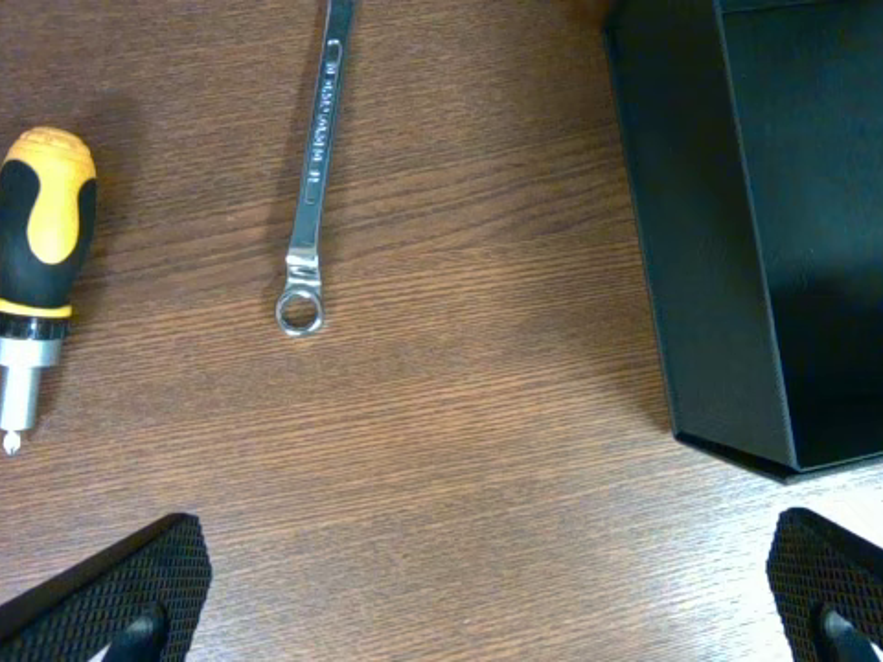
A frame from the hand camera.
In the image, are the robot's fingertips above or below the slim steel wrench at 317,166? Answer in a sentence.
In the image, the robot's fingertips are below the slim steel wrench at 317,166.
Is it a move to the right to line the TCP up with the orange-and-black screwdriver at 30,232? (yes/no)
No.
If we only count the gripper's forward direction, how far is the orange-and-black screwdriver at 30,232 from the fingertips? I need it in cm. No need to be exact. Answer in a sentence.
The along-axis distance from the fingertips to the orange-and-black screwdriver at 30,232 works out to 13 centimeters.
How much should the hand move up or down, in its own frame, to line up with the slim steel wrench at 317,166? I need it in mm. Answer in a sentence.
The up/down offset of the slim steel wrench at 317,166 from the tool axis, in gripper coordinates, is 28 millimeters up.
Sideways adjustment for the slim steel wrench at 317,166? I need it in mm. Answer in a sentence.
The side-to-side move that centers the gripper on the slim steel wrench at 317,166 is 67 millimeters left.
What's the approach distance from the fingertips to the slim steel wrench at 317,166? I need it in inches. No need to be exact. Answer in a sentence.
Along the gripper's pointing direction, the slim steel wrench at 317,166 lies ahead of the fingertips by 6 inches.
